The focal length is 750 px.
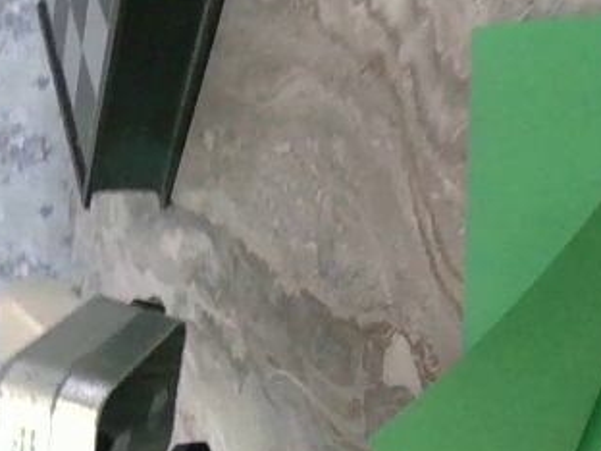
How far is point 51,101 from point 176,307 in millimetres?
375

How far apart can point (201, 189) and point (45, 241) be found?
1.315ft

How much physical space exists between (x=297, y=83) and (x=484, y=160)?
11.0cm

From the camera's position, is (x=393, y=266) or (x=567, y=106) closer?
(x=567, y=106)

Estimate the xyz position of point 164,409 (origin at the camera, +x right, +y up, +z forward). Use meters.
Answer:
(-0.033, -0.045, 0.188)

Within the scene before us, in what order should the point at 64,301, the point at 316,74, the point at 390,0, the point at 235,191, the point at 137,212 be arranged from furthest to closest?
1. the point at 137,212
2. the point at 235,191
3. the point at 316,74
4. the point at 390,0
5. the point at 64,301

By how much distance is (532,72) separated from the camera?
0.552 ft

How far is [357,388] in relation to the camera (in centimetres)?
24.5

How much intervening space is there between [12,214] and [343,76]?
544mm

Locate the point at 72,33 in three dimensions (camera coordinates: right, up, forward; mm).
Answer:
(-119, 101, 425)

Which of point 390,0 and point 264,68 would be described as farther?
point 264,68

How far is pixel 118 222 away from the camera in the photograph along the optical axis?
533 mm

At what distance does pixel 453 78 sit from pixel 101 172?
249 millimetres

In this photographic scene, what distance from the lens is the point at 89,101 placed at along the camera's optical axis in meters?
0.40

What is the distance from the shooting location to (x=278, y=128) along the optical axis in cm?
29.5

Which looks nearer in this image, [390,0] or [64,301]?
[64,301]

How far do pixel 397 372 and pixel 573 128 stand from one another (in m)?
0.10

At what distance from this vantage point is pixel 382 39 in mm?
226

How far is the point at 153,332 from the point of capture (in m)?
0.17

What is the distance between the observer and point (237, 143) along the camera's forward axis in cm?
33.3

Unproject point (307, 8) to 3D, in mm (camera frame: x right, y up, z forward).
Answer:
(3, 76, 270)

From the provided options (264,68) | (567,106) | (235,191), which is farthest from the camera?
(235,191)

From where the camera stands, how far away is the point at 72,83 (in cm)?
43.3
